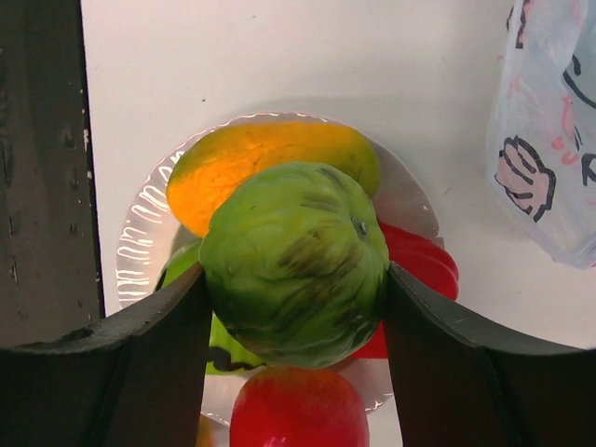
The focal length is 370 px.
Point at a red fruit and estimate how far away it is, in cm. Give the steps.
Location: (286, 407)
Edges: (234, 406), (363, 406)
Apparent size = 363 - 234 = 129 px
Real size ~ 7.0 cm
Depth = focal length * real size / apparent size = 370 * 7.0 / 129 = 20.1 cm
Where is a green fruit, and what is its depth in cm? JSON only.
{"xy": [294, 253], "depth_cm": 10.7}
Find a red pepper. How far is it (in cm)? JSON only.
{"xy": [416, 253], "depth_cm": 19.5}
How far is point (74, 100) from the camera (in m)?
0.259
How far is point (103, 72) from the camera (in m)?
0.258
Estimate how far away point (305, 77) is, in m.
0.251
